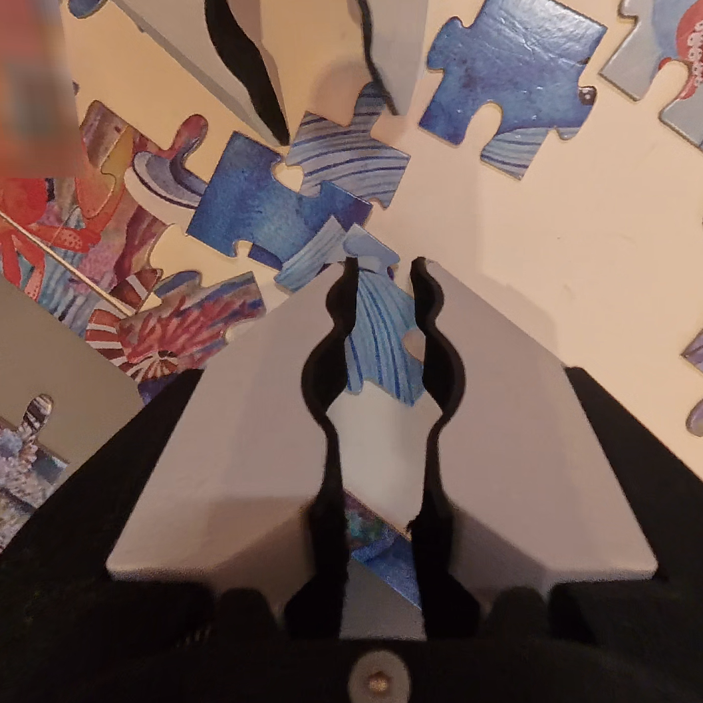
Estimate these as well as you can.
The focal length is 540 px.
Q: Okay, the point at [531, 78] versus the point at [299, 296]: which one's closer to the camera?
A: point at [299, 296]
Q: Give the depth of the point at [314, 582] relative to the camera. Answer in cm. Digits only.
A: 18.0
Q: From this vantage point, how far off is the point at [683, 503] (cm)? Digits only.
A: 7.0
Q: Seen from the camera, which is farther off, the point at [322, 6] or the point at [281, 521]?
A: point at [322, 6]
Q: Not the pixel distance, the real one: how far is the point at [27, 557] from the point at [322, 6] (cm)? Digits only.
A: 15.5
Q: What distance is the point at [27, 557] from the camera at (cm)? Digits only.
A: 6.9
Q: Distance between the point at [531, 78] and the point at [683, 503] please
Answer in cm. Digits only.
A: 12.5
